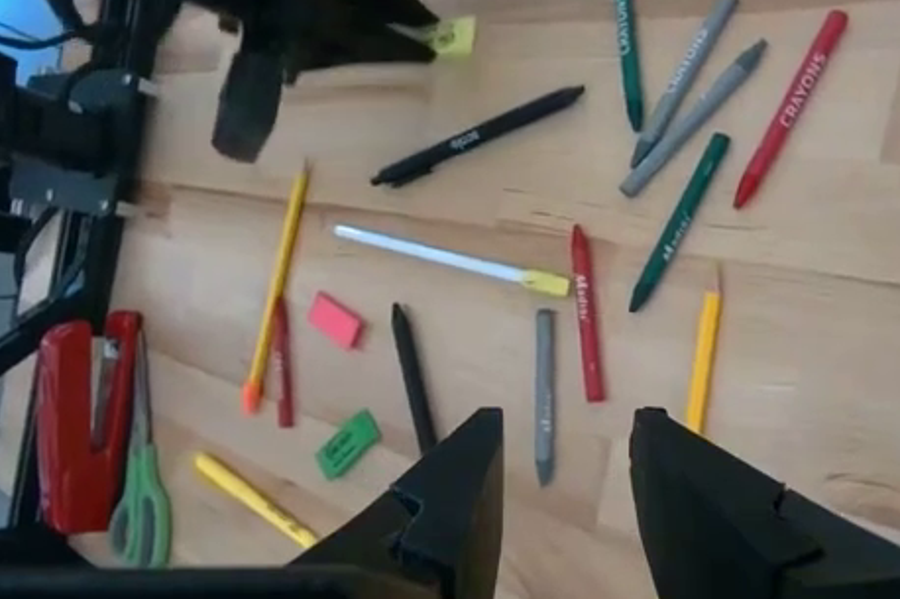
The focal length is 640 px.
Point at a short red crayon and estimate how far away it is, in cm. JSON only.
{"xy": [814, 67], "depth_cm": 26.4}
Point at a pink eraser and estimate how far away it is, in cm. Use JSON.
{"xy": [333, 319], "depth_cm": 40.5}
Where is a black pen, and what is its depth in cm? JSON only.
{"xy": [547, 105], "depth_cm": 33.1}
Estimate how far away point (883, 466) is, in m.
0.24
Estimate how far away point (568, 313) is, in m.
0.32
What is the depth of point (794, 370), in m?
0.26
